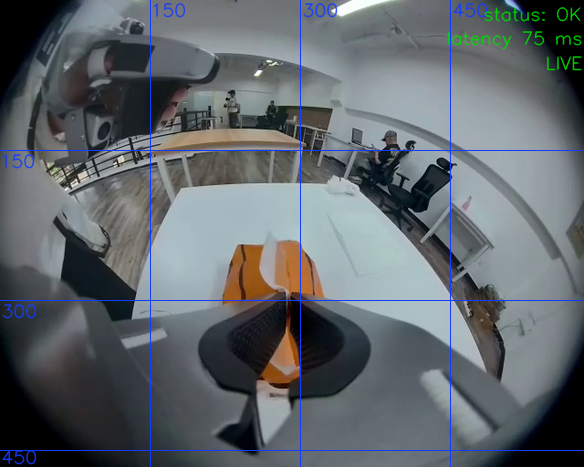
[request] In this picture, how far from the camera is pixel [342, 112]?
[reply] 8.3 feet
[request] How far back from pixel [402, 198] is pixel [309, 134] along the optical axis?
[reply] 7.2 feet
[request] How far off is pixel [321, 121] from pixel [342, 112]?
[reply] 2.4 feet
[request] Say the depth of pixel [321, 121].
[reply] 10.3 feet
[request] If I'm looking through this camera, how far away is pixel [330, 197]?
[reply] 1.2 feet
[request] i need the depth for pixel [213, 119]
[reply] 9.7 feet
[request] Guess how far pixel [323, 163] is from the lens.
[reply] 9.6 feet
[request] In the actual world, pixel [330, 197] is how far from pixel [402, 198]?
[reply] 5.2 feet
